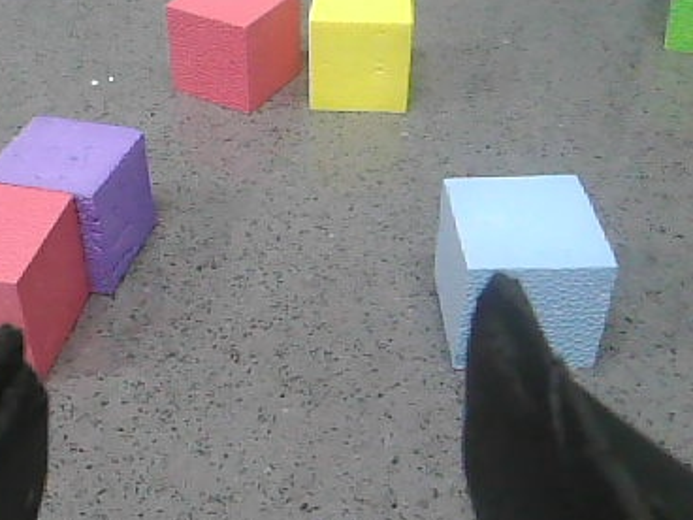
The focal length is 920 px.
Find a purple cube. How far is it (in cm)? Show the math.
Pixel: (95, 161)
Edges: (27, 124), (145, 240)
Apparent span = √((145 − 27)² + (240 − 124)²) = 165 px
Actual span ≈ 8.2 cm
Depth = focal length × actual span / apparent span = 920 × 8.2 / 165 = 45.7 cm
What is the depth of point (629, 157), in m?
0.52
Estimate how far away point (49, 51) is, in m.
0.65
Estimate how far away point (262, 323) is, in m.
0.43
